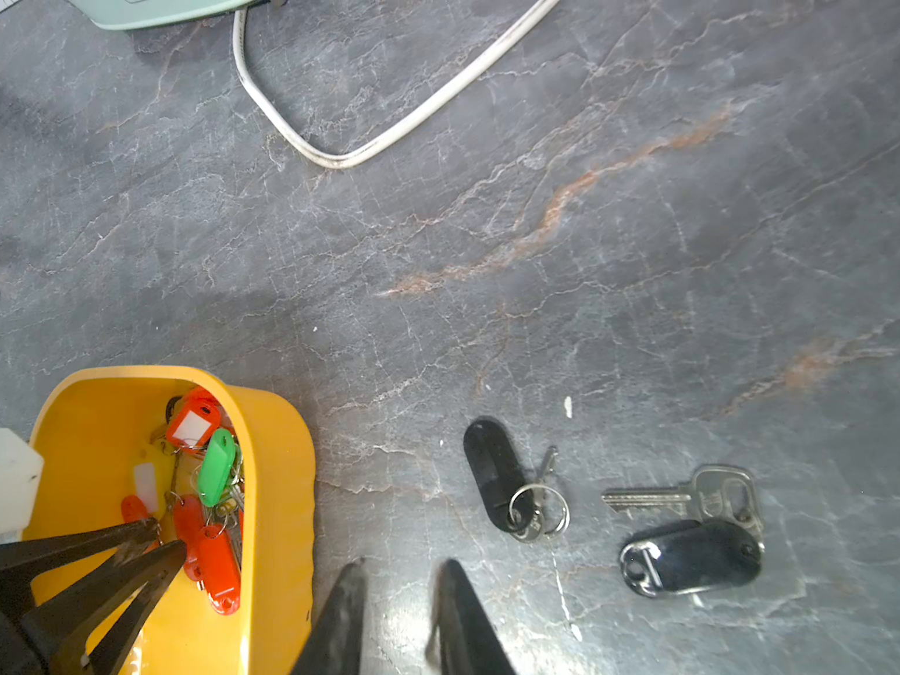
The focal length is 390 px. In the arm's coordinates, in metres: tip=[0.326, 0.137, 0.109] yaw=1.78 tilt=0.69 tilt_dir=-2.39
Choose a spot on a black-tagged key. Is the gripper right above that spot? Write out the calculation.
Black-tagged key: pixel (494, 472)
Spot straight below the gripper: (485, 486)
Gap right in the image ≈ 0.004 m
Gap up in the image ≈ 0.006 m
Image right, in the arm's axes = (cos(yaw), sin(yaw)) = (cos(1.78), sin(1.78)) = (-0.208, 0.978)
Image up, in the arm's axes = (-sin(yaw), cos(yaw)) = (-0.978, -0.208)
Move = gap right * image right + gap up * image up = 0.004 * (-0.208, 0.978) + 0.006 * (-0.978, -0.208) = (-0.007, 0.003) m
Target = tip + move = (0.326, 0.137) + (-0.007, 0.003) = (0.319, 0.140) m
Length of the move = sqrt((-0.007)^2 + 0.003^2) = 0.008 m
Lined up (within 0.02 m)? 0.008 < 0.02, so yes
